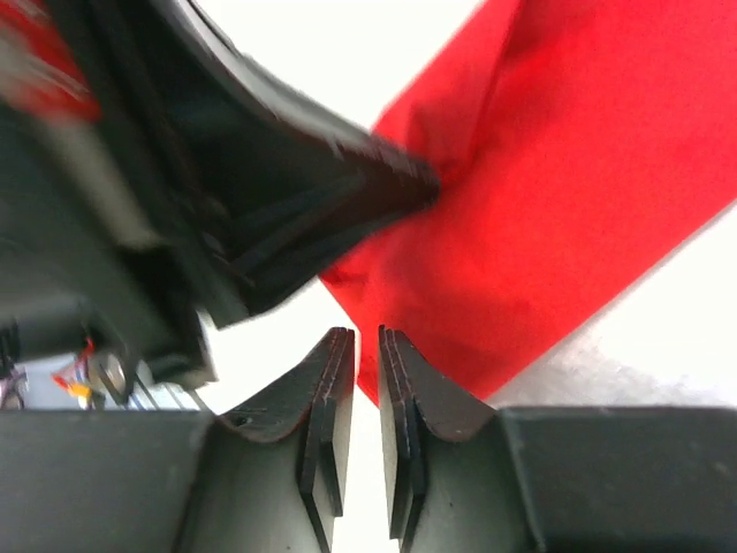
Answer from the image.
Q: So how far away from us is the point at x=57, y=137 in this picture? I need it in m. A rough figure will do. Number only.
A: 0.07
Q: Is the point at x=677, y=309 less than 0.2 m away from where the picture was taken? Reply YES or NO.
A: YES
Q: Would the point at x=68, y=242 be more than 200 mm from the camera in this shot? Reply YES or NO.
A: NO
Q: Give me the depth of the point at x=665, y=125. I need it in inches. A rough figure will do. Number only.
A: 5
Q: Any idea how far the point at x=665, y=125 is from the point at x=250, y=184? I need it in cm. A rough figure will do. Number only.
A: 11
